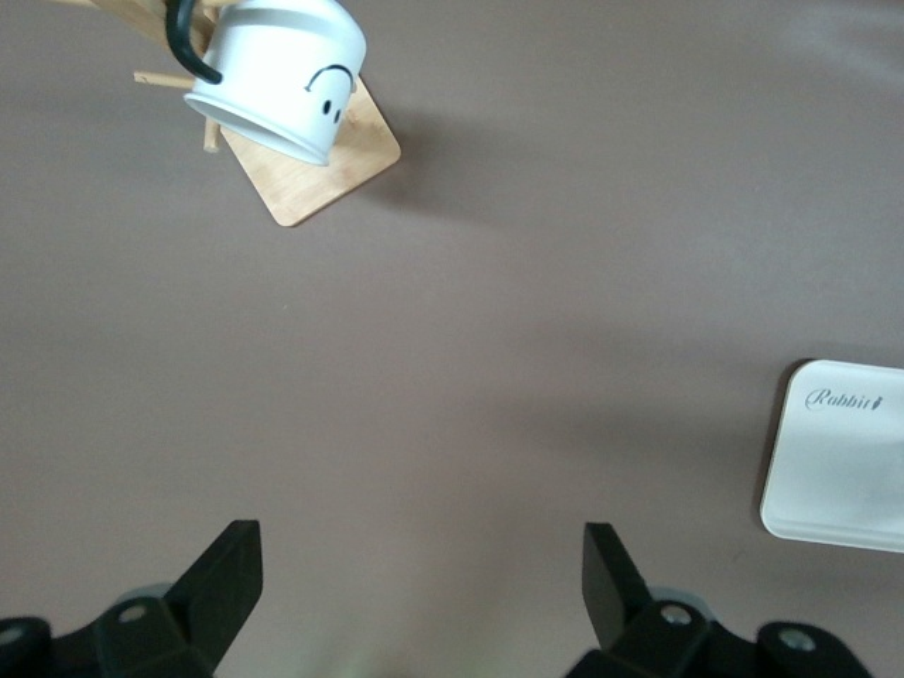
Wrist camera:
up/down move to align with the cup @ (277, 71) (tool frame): 0.20 m up
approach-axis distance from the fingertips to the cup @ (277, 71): 0.15 m
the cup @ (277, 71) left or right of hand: left
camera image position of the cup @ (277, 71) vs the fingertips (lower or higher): higher
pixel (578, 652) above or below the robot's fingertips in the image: below
